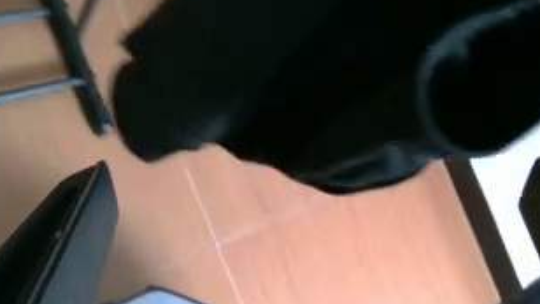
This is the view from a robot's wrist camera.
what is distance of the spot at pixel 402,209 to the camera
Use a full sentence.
The scene depth at the spot at pixel 402,209 is 5.4 ft.

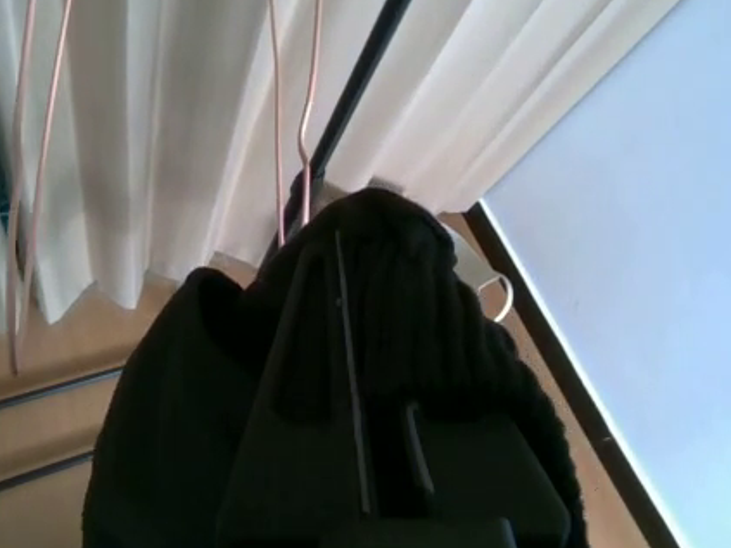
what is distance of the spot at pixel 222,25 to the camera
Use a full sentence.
The scene depth at the spot at pixel 222,25 is 2.5 ft.

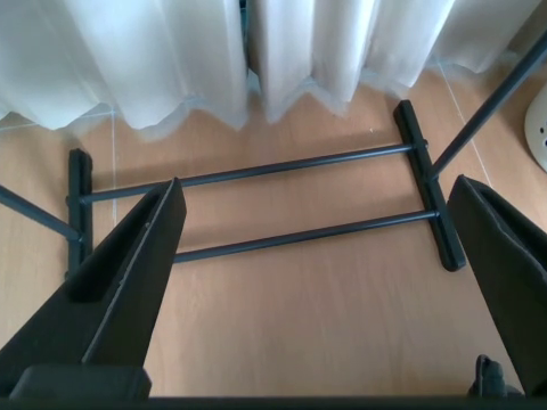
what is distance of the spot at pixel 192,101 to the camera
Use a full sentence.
The scene depth at the spot at pixel 192,101 is 2.9 ft.

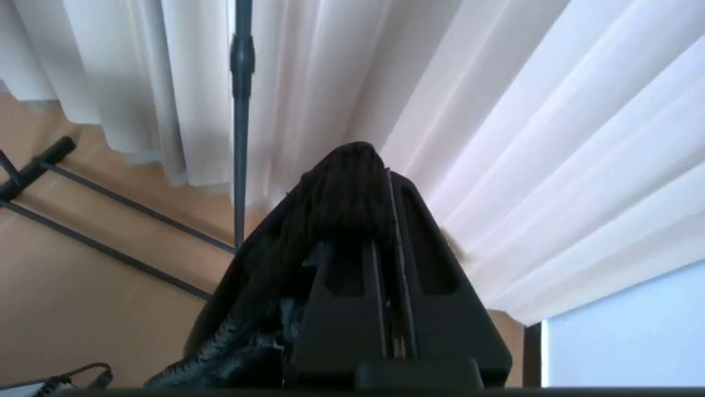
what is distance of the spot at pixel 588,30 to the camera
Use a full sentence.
The scene depth at the spot at pixel 588,30 is 1.8 ft.

